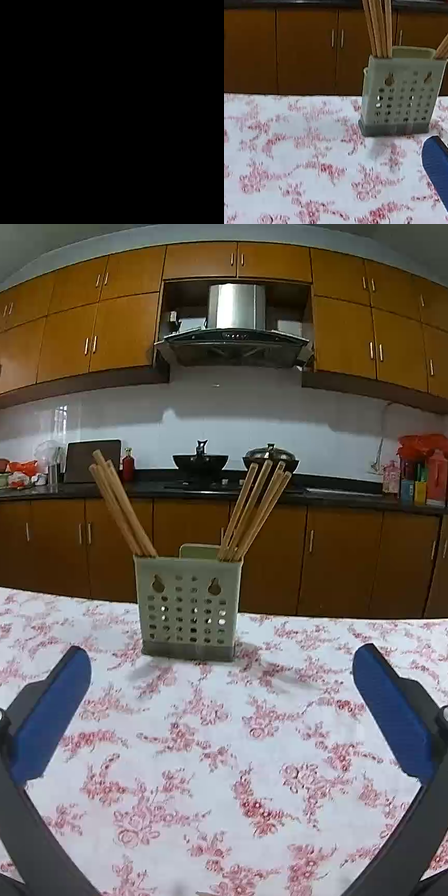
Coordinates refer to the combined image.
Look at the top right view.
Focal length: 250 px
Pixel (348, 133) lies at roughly 44.0 centimetres from the camera.
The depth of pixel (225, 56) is 147.4 centimetres.
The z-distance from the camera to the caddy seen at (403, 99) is 40.5 centimetres.
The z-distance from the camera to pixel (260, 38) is 144.4 centimetres.
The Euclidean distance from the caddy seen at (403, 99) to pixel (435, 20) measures 135.3 centimetres.
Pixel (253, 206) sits 28.1 centimetres from the camera.
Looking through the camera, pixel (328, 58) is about 155.5 centimetres away.
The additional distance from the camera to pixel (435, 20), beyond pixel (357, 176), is 115.4 centimetres.
